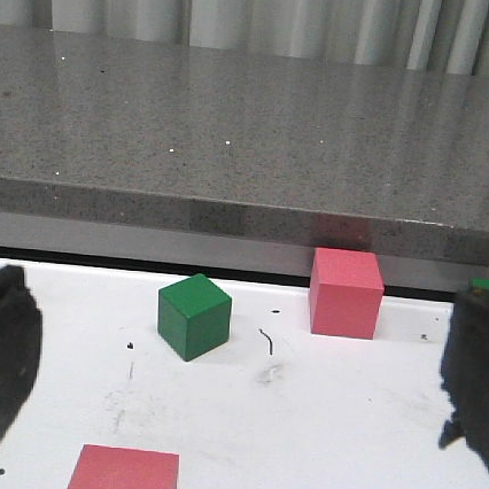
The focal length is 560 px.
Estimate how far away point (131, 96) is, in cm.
81.3
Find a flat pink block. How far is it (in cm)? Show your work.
Pixel: (123, 468)
Opposite edges: (75, 466), (179, 466)
Span in the image = 179 − 75 = 104 px
Real span ≈ 6.0 cm
Depth = focal length × real span ÷ span in the image = 560 × 6.0 ÷ 104 = 32.3 cm
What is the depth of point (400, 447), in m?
0.43
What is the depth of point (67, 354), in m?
0.49
